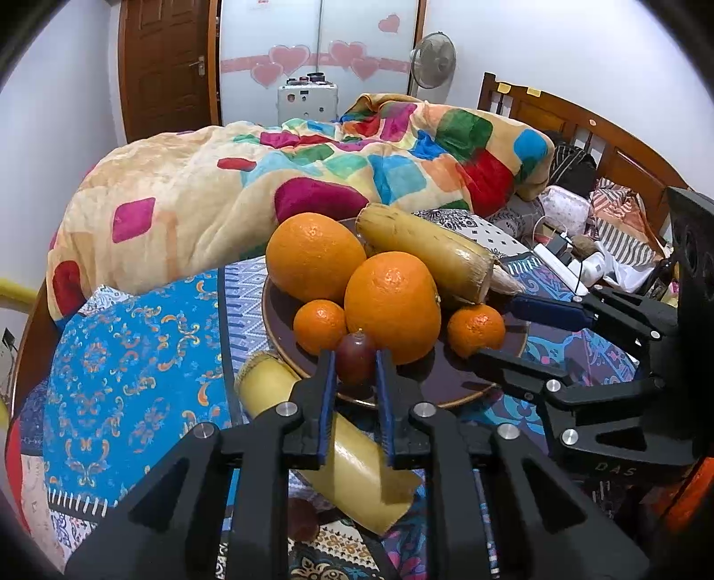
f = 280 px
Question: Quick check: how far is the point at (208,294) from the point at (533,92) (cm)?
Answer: roughly 161.0 cm

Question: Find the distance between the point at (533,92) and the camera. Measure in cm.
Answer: roughly 92.1 cm

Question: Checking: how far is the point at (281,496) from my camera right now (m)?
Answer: roughly 0.047 m

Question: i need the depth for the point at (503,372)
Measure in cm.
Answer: roughly 11.4 cm

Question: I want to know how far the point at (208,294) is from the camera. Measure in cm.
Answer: roughly 20.6 cm

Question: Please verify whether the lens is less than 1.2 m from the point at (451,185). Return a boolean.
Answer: true

